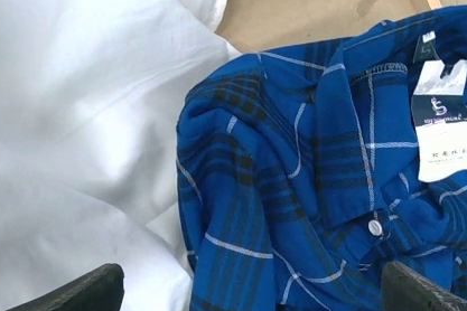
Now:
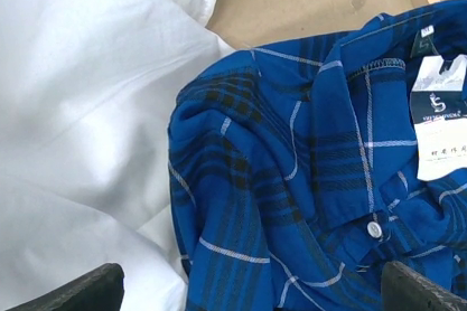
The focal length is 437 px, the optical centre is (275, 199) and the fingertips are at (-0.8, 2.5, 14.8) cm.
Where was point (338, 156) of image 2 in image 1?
[340, 155]
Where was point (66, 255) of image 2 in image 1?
[77, 245]
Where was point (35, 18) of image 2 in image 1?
[52, 21]
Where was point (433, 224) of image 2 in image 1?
[434, 223]
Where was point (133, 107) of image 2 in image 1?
[144, 107]
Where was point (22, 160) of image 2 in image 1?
[38, 154]
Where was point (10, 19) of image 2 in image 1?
[29, 22]
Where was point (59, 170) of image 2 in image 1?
[72, 165]
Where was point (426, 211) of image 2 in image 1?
[426, 211]
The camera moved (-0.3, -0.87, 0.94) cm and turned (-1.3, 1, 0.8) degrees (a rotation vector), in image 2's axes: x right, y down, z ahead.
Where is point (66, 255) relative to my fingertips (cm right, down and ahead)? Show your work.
In image 1: (77, 245)
Lens distortion: small
With the camera's turn undone = (77, 245) rotated by (1.3, -1, -0.8) degrees = (69, 238)
Disparity in y = 238 - 255 = -17 px
Pixels from centre = 238 - 199 = 39 px
Depth = (focal length * move down - pixels from centre * move ahead) / disparity = (437 * (-0.87) - 39 * 0.94) / (-17) = (-380.19 - 36.66) / (-17) = -416.85 / (-17) = 24.5 cm
Right of the camera = (x - centre x) * depth / focal length = (66 - 275) * 24.5 / 437 = -11.7 cm
Down from the camera = (y - centre y) * depth / focal length = (255 - 199) * 24.5 / 437 = 3.1 cm
Offset = (right, down, depth) - fingertips = (-11.7, 3.1, 24.5) - (-0.8, 2.5, 14.8) = (-10.9, 0.6, 9.7) cm
If I closed now, would that point be between the fingertips? no
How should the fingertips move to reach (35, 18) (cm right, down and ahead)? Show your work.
In image 1: (52, 21)
Lens distortion: small
With the camera's turn undone = (52, 21) rotated by (1.3, -1, -0.8) degrees = (38, 11)
Disparity in y = 11 - 18 = -7 px, too small to triangulate
Estimated depth: about 26.5 cm
Right of the camera: about -14.8 cm
Down from the camera: about -11.2 cm
Offset = (right, down, depth) - fingertips = (-14.8, -11.2, 26.5) - (-0.8, 2.5, 14.8) = (-14.0, -13.7, 11.7) cm
If I closed now, would that point be between the fingertips? no
